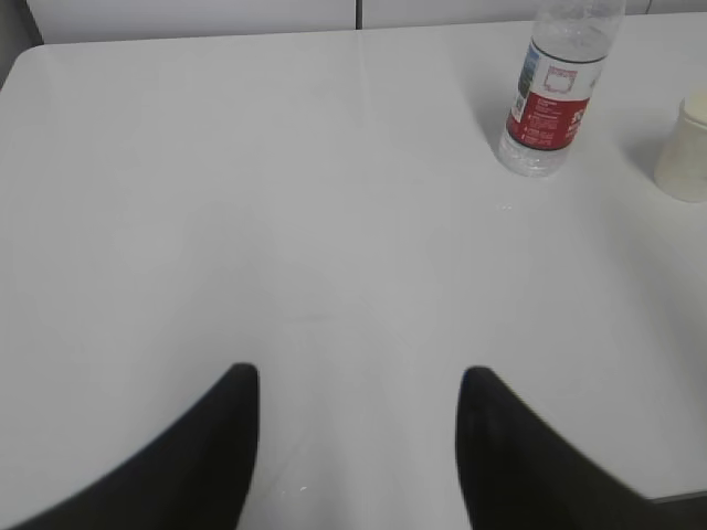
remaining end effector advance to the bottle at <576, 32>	0.332m.
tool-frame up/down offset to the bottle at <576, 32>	0.075m up.
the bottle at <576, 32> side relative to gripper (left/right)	Right.
